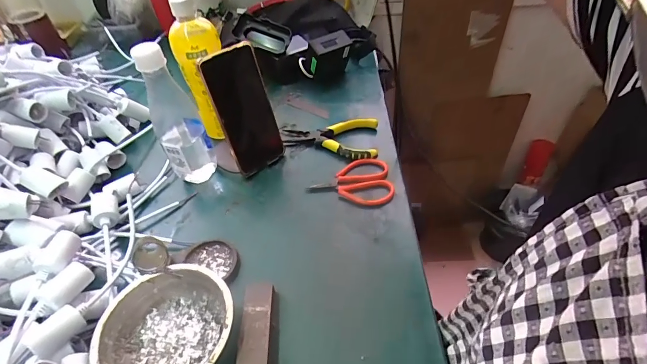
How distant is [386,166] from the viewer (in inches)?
19.82

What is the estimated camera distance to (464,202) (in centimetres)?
116.7

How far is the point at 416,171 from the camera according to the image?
1096mm

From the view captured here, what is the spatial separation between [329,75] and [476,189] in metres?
0.710

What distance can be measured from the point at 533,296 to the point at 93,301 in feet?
1.278

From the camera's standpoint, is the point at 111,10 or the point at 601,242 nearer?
the point at 601,242

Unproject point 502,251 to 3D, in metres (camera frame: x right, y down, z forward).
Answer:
(0.556, 0.216, 1.116)

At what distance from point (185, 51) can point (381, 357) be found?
429mm

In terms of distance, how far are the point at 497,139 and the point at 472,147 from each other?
68 mm

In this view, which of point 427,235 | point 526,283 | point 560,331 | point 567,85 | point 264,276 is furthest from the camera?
point 427,235

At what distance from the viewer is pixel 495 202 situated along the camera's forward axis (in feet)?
3.744

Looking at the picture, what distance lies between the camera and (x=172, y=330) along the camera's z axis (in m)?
0.355

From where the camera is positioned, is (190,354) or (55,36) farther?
(55,36)

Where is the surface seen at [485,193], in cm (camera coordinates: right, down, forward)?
(51.3, 3.5, 113.4)

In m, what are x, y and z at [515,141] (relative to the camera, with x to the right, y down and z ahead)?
(0.540, -0.113, 1.010)

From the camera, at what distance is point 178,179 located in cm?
52.0

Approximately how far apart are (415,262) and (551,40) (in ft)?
2.116

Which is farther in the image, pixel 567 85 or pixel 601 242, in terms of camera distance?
pixel 567 85

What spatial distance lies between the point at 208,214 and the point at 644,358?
43.6cm

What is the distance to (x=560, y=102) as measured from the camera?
2.986 feet

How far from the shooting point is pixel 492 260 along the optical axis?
3.738 ft

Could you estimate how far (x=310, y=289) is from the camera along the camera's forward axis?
1.324 ft

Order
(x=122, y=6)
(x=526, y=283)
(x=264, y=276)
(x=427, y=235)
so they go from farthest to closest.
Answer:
(x=427, y=235)
(x=122, y=6)
(x=264, y=276)
(x=526, y=283)
